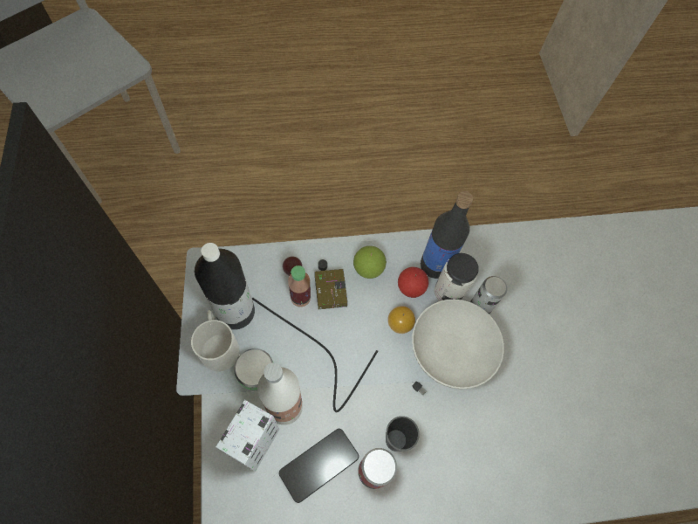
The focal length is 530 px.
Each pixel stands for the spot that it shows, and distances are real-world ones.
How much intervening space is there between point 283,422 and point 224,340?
23.4cm

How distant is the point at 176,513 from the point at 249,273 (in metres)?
0.737

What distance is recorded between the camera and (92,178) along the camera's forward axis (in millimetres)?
2161

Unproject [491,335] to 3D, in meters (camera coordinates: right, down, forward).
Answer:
(0.318, 0.164, 1.173)

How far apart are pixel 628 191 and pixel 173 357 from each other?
1.943 meters

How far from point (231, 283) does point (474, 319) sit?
55.3cm

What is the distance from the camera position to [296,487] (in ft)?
3.453

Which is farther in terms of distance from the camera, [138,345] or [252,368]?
[138,345]

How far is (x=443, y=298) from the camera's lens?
1216 millimetres

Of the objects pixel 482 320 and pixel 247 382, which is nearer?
pixel 247 382

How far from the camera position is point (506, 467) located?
3.591ft

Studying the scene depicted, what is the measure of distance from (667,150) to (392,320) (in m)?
1.894

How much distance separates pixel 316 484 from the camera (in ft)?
3.468

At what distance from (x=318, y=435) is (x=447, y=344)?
35.1cm

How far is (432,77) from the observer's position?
2.490m

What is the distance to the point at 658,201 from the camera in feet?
7.340

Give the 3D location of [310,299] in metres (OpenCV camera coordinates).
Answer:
(-0.091, 0.087, 1.228)

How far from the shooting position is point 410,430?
106.3 cm

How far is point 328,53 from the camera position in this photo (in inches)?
99.50

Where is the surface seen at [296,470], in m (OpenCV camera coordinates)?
(-0.107, 0.422, 1.067)
